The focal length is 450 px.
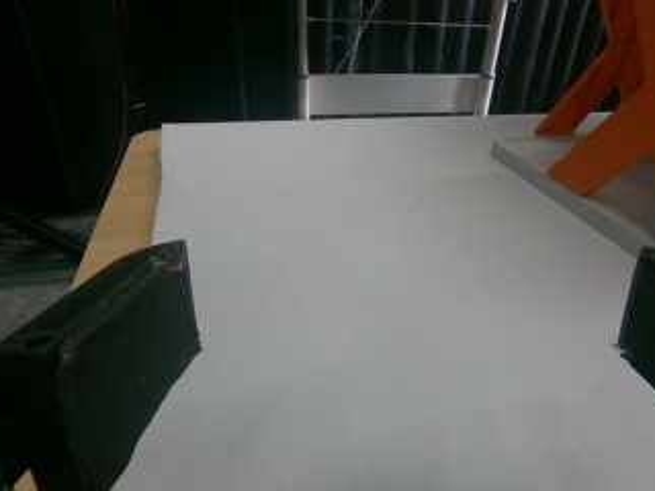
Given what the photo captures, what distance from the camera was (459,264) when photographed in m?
0.229

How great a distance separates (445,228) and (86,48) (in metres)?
1.404

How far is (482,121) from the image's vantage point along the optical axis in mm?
451

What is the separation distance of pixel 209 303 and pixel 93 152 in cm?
145.8

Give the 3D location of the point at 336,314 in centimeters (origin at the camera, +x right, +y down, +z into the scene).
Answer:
(0.4, 3.0, 19.8)

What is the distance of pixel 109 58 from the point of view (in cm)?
134.0

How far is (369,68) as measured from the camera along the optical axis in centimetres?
191.2

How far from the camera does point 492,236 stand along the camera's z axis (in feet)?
0.834

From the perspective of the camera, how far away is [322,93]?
1701mm

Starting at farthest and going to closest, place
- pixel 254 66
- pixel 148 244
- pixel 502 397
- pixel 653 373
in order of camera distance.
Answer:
pixel 254 66
pixel 148 244
pixel 502 397
pixel 653 373

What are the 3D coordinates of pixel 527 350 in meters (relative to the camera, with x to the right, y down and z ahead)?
(0.083, 0.044, 0.177)

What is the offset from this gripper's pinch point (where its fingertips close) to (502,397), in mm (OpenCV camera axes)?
(45, 48, 45)

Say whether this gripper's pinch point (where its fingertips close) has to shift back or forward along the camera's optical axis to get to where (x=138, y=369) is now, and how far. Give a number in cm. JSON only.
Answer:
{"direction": "back", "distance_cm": 3.9}

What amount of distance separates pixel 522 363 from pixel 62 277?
139.2cm

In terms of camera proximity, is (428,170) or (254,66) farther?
(254,66)

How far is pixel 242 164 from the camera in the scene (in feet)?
1.121

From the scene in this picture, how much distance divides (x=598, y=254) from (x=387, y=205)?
0.417ft

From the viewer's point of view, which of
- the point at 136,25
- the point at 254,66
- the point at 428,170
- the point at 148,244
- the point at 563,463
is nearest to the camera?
the point at 563,463

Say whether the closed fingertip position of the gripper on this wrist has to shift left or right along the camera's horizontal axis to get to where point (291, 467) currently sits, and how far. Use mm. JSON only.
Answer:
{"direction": "left", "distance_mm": 31}

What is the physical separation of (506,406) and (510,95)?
7.529 feet

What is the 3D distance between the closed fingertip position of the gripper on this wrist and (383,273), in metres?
0.112

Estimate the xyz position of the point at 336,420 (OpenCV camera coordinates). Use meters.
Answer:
(0.003, 0.060, 0.152)

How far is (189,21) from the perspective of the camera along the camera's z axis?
5.018ft

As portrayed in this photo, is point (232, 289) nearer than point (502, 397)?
No

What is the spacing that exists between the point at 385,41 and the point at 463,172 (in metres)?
1.751

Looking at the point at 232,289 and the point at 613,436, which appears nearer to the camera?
the point at 613,436

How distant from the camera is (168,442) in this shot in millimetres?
146
